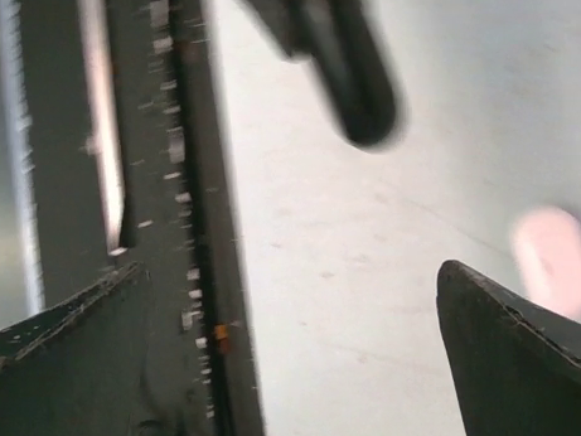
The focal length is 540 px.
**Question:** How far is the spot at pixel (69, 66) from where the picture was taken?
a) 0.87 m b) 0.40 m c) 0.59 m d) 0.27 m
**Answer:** b

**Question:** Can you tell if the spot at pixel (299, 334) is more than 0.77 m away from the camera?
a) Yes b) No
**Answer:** b

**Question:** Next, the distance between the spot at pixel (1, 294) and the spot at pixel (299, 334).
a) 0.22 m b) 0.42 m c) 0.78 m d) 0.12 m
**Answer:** a

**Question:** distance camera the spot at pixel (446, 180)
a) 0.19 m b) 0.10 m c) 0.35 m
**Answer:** c

